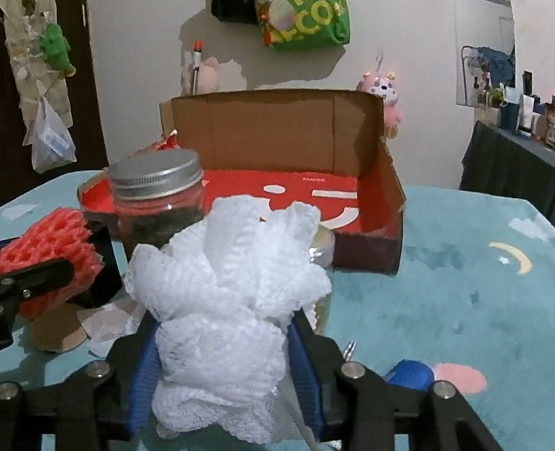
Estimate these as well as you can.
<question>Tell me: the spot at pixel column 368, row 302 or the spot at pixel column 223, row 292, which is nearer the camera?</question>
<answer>the spot at pixel column 223, row 292</answer>
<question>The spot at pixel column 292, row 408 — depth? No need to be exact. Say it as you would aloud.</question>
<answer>ten centimetres</answer>
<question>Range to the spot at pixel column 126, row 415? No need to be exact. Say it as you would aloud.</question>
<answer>six centimetres</answer>
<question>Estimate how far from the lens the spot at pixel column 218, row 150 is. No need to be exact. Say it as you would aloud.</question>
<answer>fifty-four centimetres</answer>
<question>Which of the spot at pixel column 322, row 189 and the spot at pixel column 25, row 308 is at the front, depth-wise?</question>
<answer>the spot at pixel column 25, row 308</answer>
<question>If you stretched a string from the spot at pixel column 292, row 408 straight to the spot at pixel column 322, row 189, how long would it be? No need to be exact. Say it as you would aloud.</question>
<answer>thirty-eight centimetres</answer>
